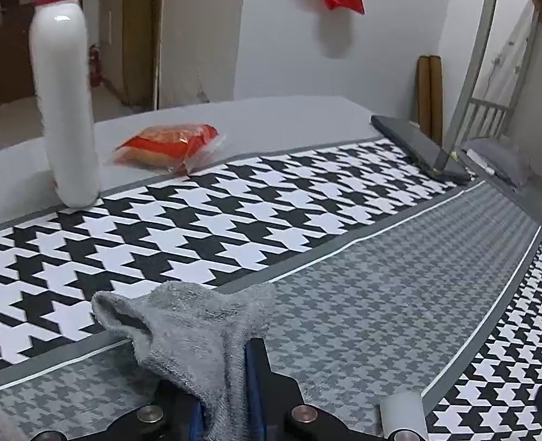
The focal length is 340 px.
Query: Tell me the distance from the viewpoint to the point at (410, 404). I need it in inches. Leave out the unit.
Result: 5.1
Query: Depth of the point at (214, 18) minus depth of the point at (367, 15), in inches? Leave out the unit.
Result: -7.4
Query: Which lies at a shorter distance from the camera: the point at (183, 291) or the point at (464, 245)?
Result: point at (183, 291)
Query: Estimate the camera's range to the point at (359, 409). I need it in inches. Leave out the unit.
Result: 5.4
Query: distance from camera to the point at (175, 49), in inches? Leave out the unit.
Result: 62.7
